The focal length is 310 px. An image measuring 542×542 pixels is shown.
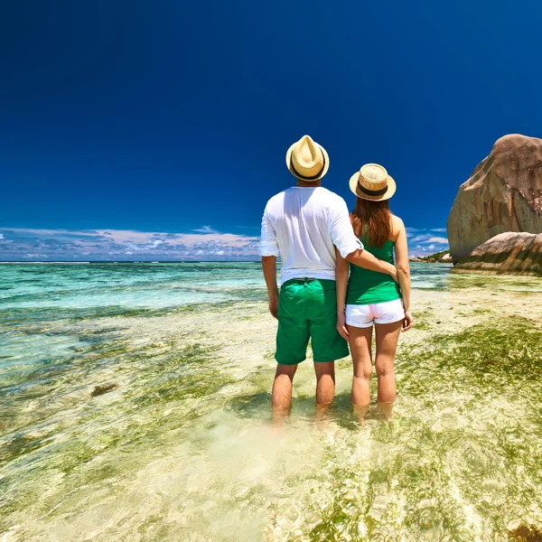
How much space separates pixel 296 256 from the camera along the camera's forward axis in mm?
2816

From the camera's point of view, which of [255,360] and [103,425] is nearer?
[103,425]

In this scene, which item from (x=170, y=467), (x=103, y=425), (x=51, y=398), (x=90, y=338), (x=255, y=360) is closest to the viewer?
(x=170, y=467)

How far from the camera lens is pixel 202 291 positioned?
15789mm

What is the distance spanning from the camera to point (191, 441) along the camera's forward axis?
2727 millimetres

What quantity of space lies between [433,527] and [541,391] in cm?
254

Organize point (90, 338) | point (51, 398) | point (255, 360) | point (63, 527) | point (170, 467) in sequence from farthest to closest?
1. point (90, 338)
2. point (255, 360)
3. point (51, 398)
4. point (170, 467)
5. point (63, 527)

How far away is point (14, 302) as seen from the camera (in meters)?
11.7

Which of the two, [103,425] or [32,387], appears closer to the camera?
[103,425]

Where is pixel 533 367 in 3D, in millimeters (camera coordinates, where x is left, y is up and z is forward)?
(-3503, -1284, 4082)

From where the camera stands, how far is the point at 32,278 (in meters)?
24.4

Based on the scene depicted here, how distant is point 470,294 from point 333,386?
11.3 m

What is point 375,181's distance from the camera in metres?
2.76

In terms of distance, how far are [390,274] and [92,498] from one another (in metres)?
2.90

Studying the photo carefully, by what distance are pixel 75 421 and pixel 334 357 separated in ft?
9.29

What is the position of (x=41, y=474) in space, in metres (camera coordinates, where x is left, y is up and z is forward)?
(1.79, -1.59, 2.38)

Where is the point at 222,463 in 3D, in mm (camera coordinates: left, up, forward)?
(376, -1502, 2381)

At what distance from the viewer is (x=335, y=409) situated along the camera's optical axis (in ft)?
10.3

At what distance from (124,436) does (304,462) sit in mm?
1745

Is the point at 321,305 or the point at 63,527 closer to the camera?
the point at 63,527

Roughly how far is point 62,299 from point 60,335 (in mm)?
7008

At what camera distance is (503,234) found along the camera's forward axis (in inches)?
923

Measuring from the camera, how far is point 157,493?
2104 millimetres
